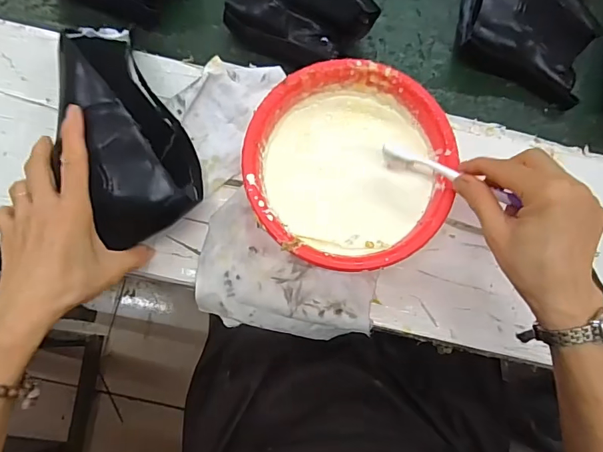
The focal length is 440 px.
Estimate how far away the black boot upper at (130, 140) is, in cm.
41.4
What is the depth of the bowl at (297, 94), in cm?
42.6
